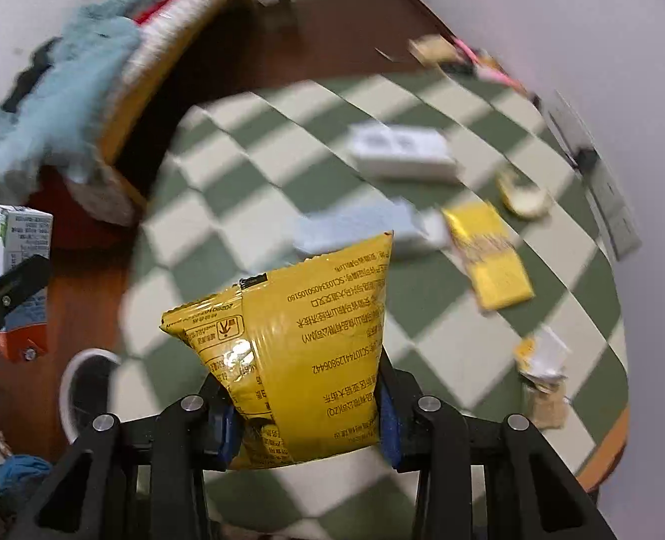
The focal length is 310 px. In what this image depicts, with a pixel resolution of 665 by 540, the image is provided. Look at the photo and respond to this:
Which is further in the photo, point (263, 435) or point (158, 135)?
point (158, 135)

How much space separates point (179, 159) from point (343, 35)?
4.766ft

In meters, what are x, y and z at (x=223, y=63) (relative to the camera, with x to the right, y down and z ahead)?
(-0.574, -1.137, 1.330)

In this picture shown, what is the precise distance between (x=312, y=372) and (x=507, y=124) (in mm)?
430

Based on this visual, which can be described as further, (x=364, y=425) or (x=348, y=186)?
(x=348, y=186)

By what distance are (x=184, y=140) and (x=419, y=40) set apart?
4.720ft

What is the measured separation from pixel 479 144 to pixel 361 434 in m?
0.37

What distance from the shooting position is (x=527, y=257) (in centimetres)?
27.2

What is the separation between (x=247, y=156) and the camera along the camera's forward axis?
373mm

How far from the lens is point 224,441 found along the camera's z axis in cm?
6.9

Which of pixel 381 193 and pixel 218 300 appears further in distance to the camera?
pixel 381 193

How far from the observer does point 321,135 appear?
36.9 centimetres

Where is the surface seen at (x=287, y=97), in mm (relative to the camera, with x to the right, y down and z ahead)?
(-64, -265, 415)

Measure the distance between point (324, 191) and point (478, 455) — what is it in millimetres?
302

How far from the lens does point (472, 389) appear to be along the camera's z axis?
233 mm

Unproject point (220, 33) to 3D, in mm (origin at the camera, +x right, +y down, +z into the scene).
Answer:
(-745, -1657, 1561)

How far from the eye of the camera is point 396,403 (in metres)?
0.08

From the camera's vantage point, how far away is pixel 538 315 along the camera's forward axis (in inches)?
9.77

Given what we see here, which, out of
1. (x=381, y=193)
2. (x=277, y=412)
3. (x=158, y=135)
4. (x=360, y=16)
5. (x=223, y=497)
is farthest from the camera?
(x=360, y=16)

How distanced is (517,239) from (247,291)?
0.29m

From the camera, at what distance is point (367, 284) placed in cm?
9.7

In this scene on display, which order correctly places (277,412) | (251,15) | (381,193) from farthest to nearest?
(251,15), (381,193), (277,412)

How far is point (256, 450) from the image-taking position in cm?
8.9
